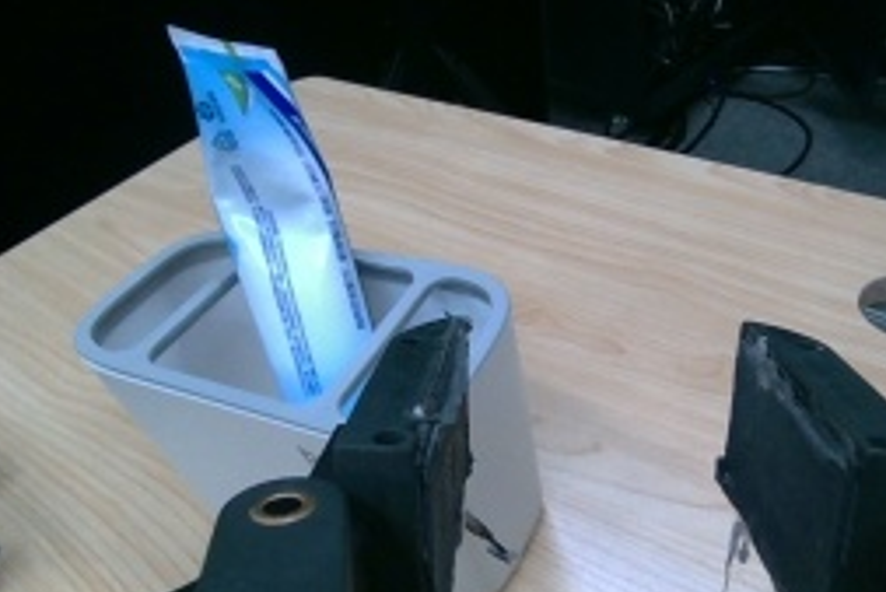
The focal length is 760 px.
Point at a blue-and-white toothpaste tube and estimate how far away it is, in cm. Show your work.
Pixel: (264, 162)
Edges: (220, 221), (330, 184)
Apparent size = √((330 − 220)² + (221 − 184)²) = 116 px
Actual size ≈ 4.0 cm
Depth = focal length × actual size / apparent size = 760 × 4.0 / 116 = 26.2 cm
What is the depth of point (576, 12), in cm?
144.5
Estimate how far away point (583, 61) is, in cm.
152.6
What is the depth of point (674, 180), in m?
0.483
